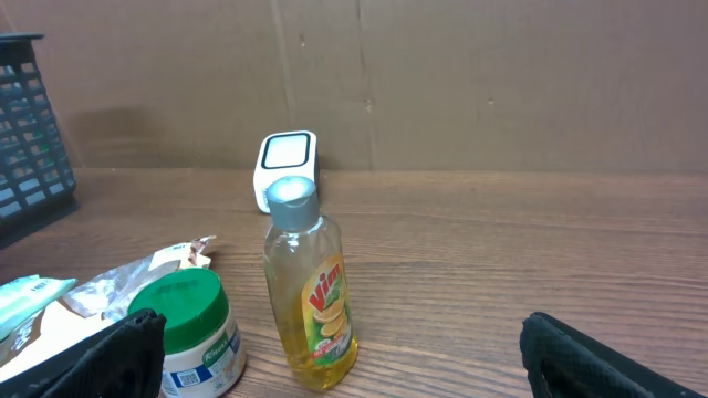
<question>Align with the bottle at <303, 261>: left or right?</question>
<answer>Left</answer>
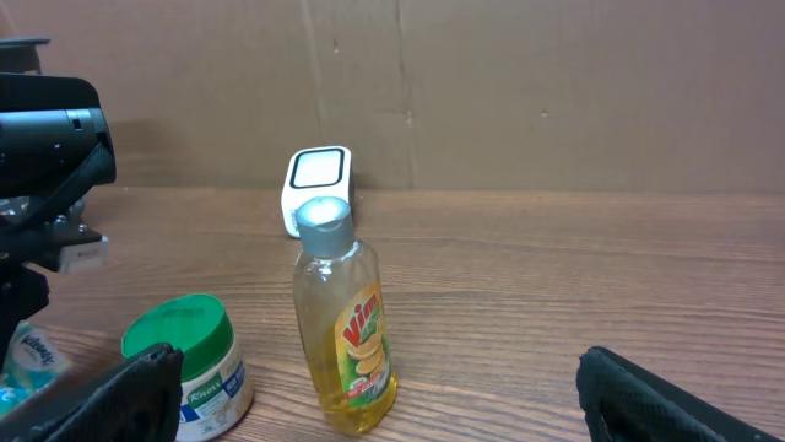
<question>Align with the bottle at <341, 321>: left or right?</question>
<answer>Left</answer>
